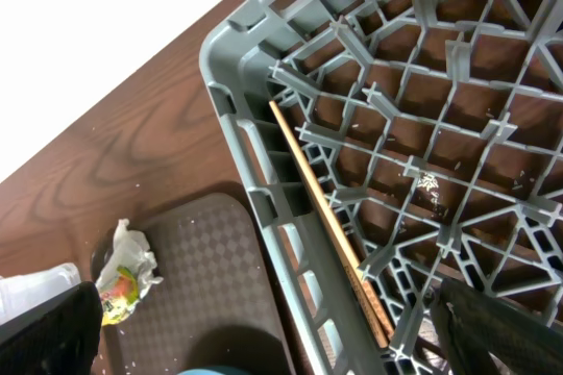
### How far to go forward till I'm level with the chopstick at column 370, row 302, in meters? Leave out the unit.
0.152

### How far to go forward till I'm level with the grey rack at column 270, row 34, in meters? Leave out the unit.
0.253

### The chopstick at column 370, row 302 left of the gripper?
No

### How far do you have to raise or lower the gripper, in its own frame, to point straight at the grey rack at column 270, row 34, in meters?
0.069 up

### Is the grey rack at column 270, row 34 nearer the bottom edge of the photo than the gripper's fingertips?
No

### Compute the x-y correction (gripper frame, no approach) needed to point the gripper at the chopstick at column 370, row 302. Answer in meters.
0.093 right / 0.141 down

